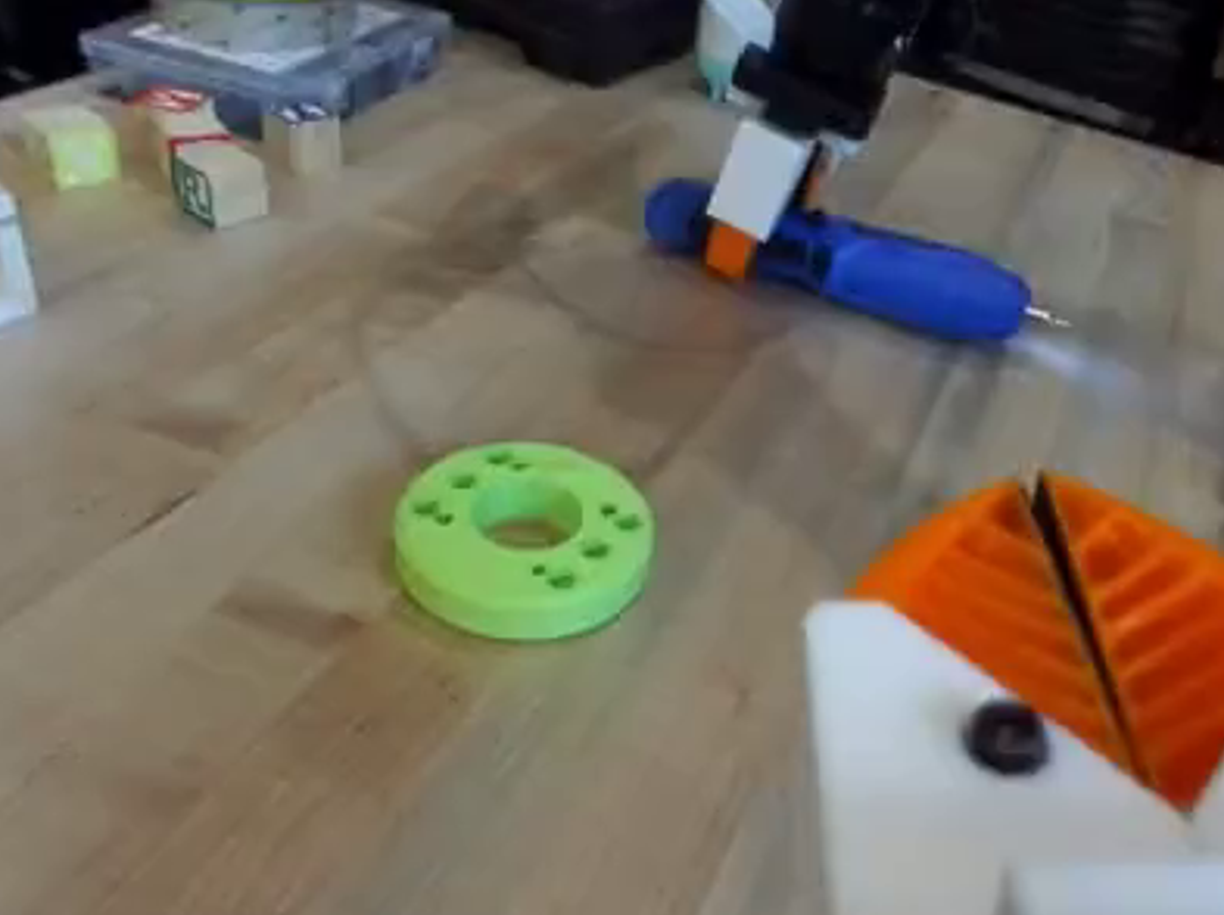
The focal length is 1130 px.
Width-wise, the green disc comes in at 85 mm.
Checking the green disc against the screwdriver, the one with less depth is the green disc.
